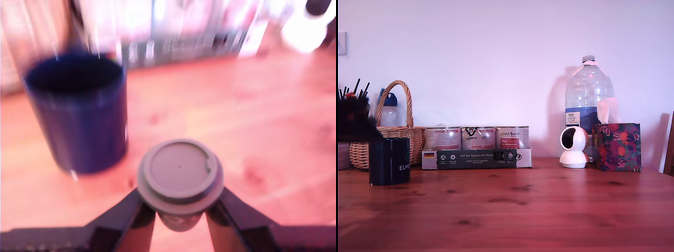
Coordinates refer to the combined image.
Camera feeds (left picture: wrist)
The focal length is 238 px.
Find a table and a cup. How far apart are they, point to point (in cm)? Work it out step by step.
Table: pixel (273, 132), depth ≈ 30.9 cm
Cup: pixel (79, 112), depth ≈ 17.7 cm
Difference in the image plane ≈ 20.3 cm
Depth difference = 30.9 − 17.7 = 13.2 cm
Total distance = √(difference in the image plane² + depth difference²) = √(20.3² + 13.2²) = 24.2 cm
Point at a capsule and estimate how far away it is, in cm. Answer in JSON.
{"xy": [180, 178], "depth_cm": 9.2}
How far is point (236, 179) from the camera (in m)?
0.254
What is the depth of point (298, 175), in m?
0.266
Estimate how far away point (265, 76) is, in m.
0.401
